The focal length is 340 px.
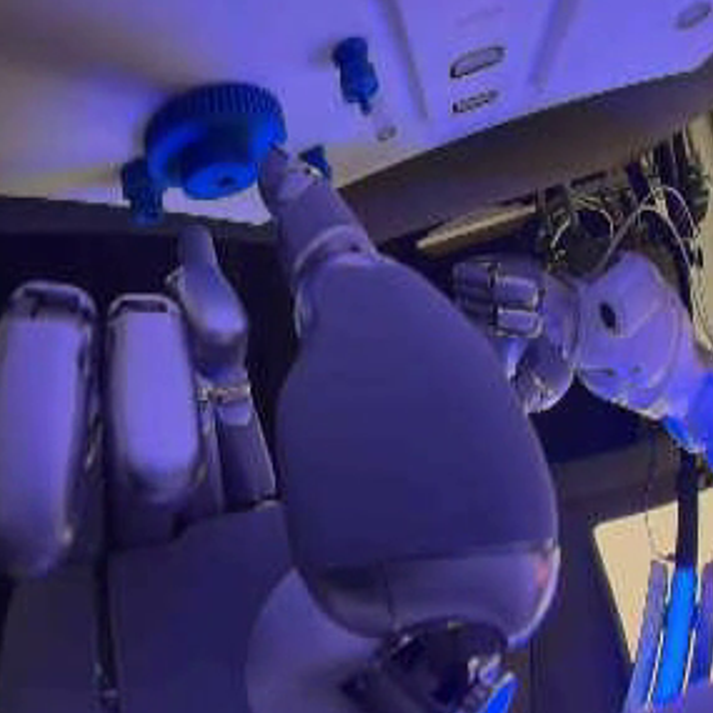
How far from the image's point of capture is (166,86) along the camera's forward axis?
0.085 meters

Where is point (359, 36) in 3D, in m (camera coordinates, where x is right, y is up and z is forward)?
(0.005, 0.087, 0.096)

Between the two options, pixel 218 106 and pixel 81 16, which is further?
pixel 218 106

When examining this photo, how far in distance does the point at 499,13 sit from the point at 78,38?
0.130 meters

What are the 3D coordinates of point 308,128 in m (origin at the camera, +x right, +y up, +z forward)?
(-0.021, 0.091, 0.151)

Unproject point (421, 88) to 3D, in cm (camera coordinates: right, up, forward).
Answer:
(3.3, 9.3, 13.1)

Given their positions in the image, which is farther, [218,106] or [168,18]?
[218,106]

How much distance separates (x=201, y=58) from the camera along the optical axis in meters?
0.081

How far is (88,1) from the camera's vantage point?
0.140 ft

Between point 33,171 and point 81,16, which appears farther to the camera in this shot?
point 33,171

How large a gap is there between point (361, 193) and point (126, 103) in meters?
0.242

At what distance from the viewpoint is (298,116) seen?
0.137m

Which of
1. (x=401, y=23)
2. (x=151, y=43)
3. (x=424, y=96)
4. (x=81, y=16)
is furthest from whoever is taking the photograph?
(x=424, y=96)

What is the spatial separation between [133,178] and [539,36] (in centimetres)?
18.3

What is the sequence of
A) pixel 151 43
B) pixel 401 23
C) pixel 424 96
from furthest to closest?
pixel 424 96, pixel 401 23, pixel 151 43

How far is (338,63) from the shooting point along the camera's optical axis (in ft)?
0.336

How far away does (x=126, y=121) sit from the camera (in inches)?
3.61

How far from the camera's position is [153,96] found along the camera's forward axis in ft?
0.284

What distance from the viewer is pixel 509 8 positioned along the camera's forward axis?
0.283 ft

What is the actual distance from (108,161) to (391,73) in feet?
0.418

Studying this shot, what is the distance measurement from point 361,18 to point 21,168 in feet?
0.463

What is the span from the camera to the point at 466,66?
118 mm

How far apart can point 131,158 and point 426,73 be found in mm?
131
